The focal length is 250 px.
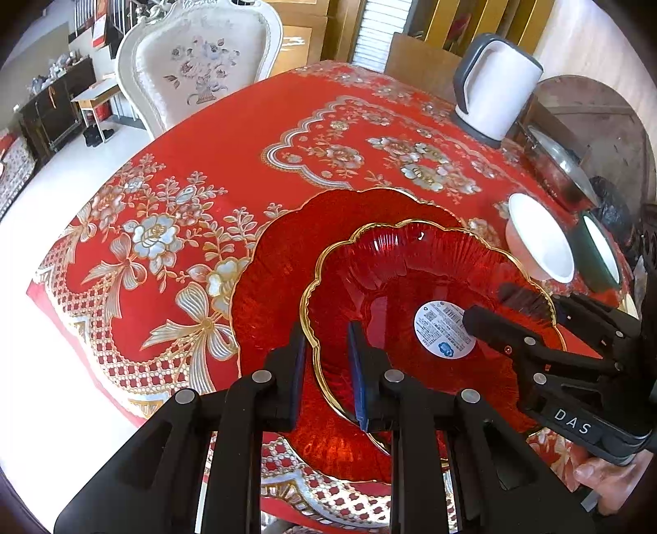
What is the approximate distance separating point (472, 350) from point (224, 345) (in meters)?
0.16

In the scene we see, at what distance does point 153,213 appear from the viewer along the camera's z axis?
201 mm

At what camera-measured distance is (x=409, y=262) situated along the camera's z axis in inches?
6.34

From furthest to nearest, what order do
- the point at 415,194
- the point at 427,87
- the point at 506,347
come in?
the point at 427,87
the point at 415,194
the point at 506,347

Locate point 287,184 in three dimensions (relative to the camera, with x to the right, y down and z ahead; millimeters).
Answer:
(-38, -84, 242)

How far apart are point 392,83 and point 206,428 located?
70.4 cm

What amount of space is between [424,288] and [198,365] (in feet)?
0.52

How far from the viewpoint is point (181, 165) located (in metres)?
0.24

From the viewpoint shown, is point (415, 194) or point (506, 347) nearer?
point (506, 347)

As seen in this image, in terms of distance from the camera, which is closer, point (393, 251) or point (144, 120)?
point (393, 251)

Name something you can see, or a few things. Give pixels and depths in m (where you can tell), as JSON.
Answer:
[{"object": "chair", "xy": [197, 62]}, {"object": "lidded pot", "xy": [559, 164]}, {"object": "tablecloth", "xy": [230, 136], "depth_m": 0.276}, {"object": "red bowl", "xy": [411, 288], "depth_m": 0.155}, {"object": "red plate", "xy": [279, 288]}, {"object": "green bowl", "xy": [600, 255]}]

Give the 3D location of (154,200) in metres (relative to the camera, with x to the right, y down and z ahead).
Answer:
(-0.175, -0.070, 0.209)

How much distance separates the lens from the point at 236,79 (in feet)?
1.85

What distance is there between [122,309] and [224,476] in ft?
0.59

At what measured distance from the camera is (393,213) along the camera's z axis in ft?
0.57

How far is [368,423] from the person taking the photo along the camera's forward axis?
0.208ft

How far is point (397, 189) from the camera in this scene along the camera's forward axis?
0.872ft

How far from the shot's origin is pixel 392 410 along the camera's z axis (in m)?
0.07
